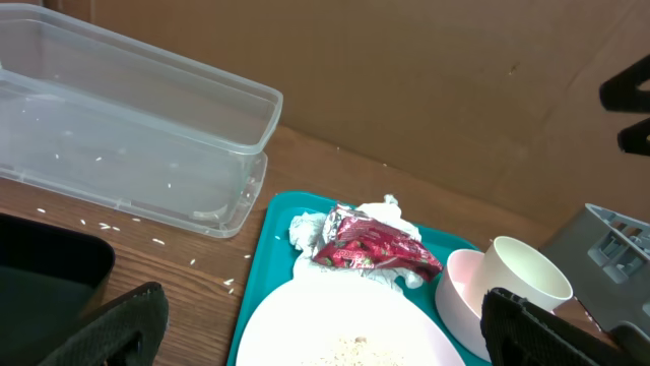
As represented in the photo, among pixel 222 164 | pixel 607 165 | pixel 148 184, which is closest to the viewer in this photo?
pixel 222 164

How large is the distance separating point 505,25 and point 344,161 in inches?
12.75

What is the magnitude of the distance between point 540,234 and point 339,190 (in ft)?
1.353

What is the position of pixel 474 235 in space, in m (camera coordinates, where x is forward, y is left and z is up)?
(0.520, -0.234, -0.081)

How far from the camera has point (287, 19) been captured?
525 millimetres

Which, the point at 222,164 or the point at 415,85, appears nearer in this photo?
the point at 222,164

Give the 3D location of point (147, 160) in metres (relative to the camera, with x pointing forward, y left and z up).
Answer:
(0.298, 0.162, 0.022)

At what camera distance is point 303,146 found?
1.870 ft

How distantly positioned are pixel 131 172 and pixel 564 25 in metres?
0.614

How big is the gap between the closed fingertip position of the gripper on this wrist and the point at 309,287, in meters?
0.196

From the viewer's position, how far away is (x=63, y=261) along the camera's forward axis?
0.758ft

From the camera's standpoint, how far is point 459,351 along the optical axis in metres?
0.299

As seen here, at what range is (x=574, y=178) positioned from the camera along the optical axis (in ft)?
1.999

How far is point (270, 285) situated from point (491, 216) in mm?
466

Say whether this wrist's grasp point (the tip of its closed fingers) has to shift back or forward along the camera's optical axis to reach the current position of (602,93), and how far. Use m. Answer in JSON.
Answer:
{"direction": "forward", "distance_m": 0.077}

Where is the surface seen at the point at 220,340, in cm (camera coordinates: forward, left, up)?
(24.3, 7.9, -11.6)

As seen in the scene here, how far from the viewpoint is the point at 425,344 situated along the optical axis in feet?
0.930

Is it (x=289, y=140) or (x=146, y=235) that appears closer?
(x=146, y=235)

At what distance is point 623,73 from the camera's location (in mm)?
166

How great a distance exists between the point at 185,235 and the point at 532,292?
316 mm

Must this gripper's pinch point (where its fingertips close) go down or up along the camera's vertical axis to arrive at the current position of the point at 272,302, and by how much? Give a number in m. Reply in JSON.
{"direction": "down", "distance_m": 0.059}

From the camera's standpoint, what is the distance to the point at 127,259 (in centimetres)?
27.2

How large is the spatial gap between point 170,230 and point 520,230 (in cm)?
57.7

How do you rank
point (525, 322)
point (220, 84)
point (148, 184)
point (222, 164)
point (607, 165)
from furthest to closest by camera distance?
point (607, 165)
point (220, 84)
point (148, 184)
point (222, 164)
point (525, 322)

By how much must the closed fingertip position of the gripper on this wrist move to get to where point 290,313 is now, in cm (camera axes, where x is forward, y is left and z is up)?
(16.5, 2.7, -6.9)

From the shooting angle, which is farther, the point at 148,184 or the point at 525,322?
the point at 148,184

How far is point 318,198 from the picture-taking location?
41.4 cm
